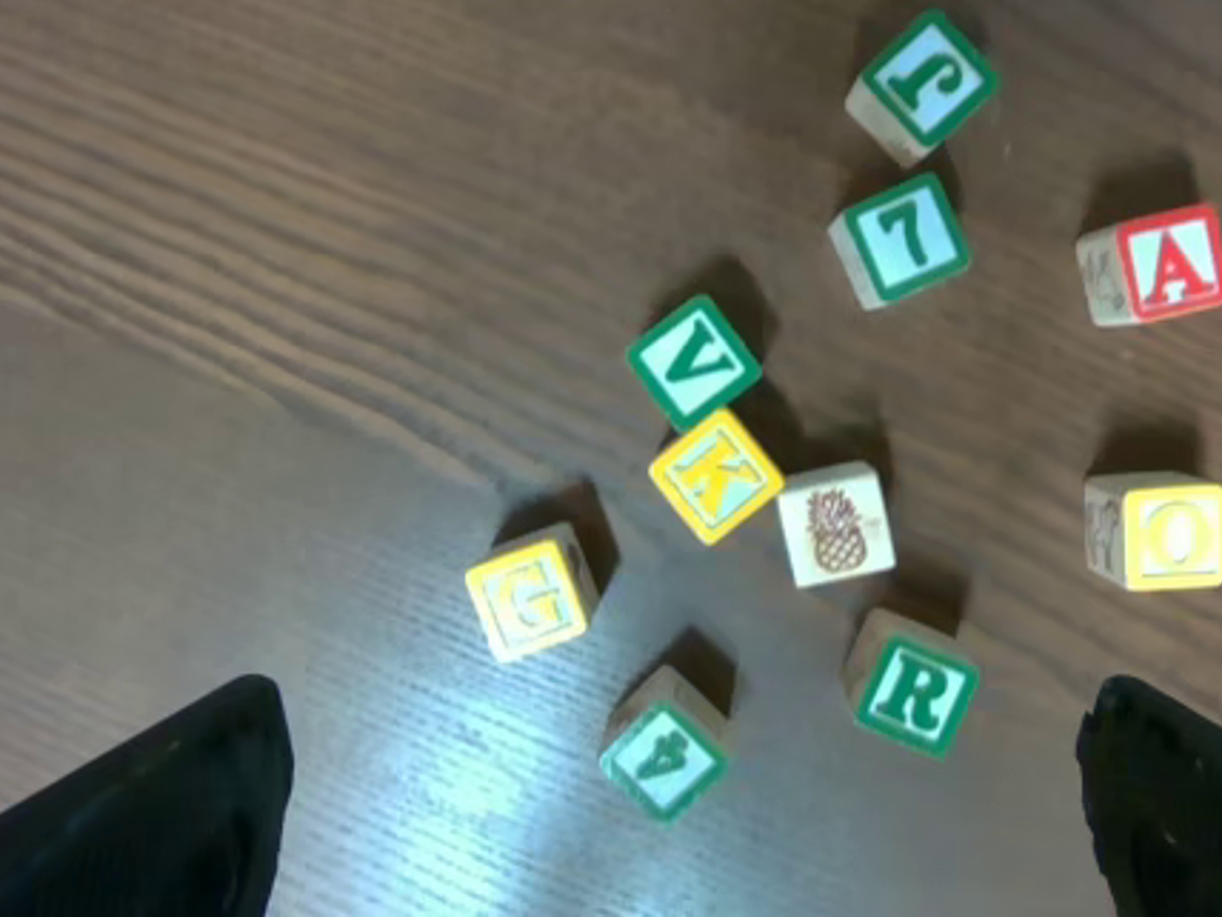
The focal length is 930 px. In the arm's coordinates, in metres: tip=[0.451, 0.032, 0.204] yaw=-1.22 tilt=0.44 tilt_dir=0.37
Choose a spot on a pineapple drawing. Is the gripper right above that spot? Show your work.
Pineapple drawing: pixel (837, 544)
Where the gripper would land: (678, 505)
Gap right in the picture ≈ 0.047 m
Gap up in the picture ≈ -0.011 m
Picture right, in the arm's axes = (cos(yaw), sin(yaw)) = (cos(-1.22), sin(-1.22)) = (0.344, -0.939)
Picture up, in the arm's axes = (-sin(yaw), cos(yaw)) = (0.939, 0.344)
Move = gap right × picture right + gap up × picture up = 0.047 × (0.344, -0.939) + (-0.011) × (0.939, 0.344) = (0.006, -0.048) m
Target = tip + move = (0.451, 0.032) + (0.006, -0.048) = (0.457, -0.016) m
Length of the move = √(0.006² + (-0.048)²) = 0.048 m
Lined up (within 0.02 m)? 0.048 ≥ 0.02, so no
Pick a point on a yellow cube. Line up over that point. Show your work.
Yellow cube: pixel (718, 478)
Where the gripper would land: (678, 505)
Gap right in the picture ≈ 0.011 m
Gap up in the picture ≈ 0.008 m
Picture right, in the arm's axes = (cos(yaw), sin(yaw)) = (cos(-1.22), sin(-1.22)) = (0.344, -0.939)
Picture up, in the arm's axes = (-sin(yaw), cos(yaw)) = (0.939, 0.344)
Move = gap right × picture right + gap up × picture up = 0.011 × (0.344, -0.939) + 0.008 × (0.939, 0.344) = (0.011, -0.008) m
Target = tip + move = (0.451, 0.032) + (0.011, -0.008) = (0.462, 0.024) m
Length of the move = √(0.011² + (-0.008)²) = 0.014 m
Lined up already (within 0.02 m)? 0.014 < 0.02, so yes
